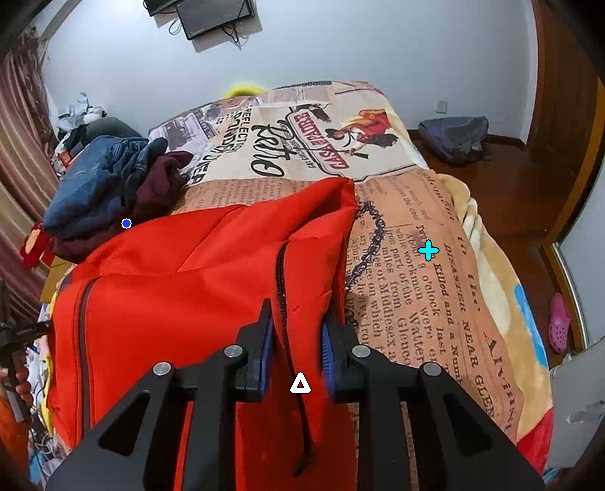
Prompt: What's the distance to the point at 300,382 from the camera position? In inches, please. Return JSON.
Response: {"estimate_in": 3.5}

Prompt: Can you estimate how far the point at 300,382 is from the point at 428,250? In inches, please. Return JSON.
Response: {"estimate_in": 5.9}

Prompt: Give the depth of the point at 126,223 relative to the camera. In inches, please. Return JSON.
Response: {"estimate_in": 11.6}

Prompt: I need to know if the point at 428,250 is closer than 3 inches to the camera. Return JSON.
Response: {"estimate": false}

